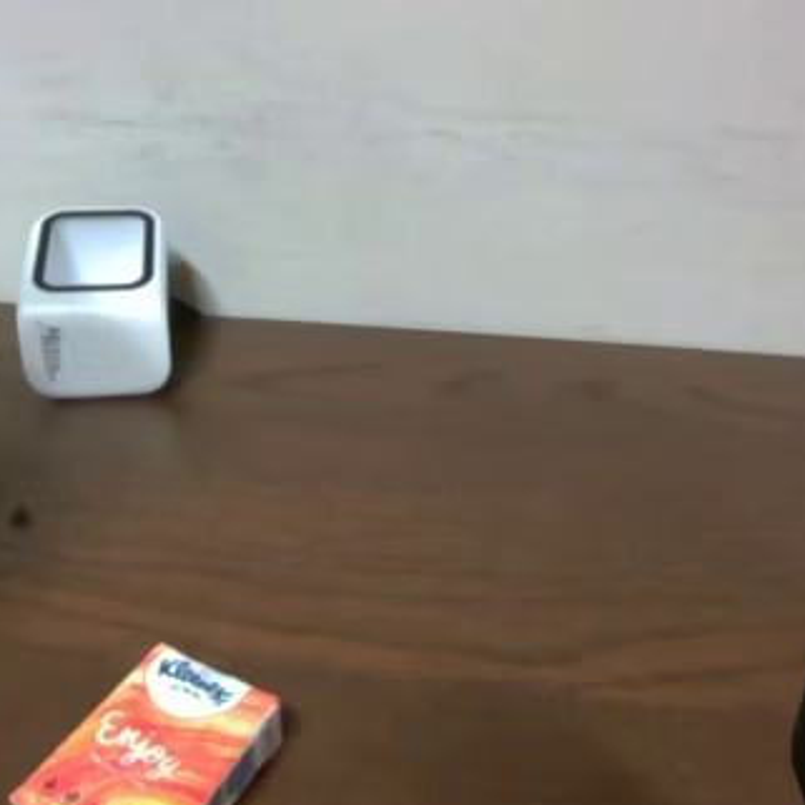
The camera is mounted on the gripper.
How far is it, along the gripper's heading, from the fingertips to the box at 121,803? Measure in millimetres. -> 104
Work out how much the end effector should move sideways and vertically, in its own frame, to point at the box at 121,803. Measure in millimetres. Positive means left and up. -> (76, -126)
